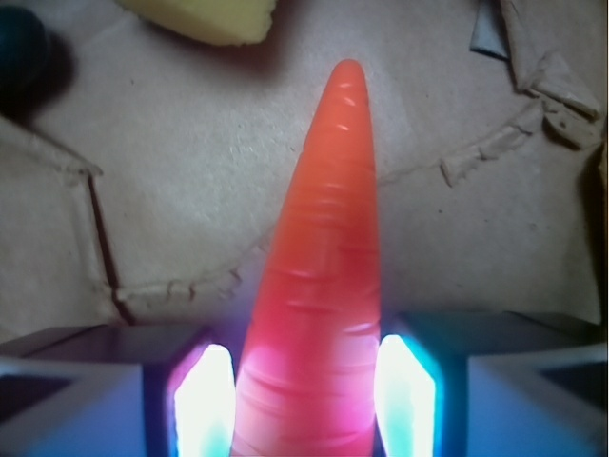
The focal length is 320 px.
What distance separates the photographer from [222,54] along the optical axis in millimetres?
76
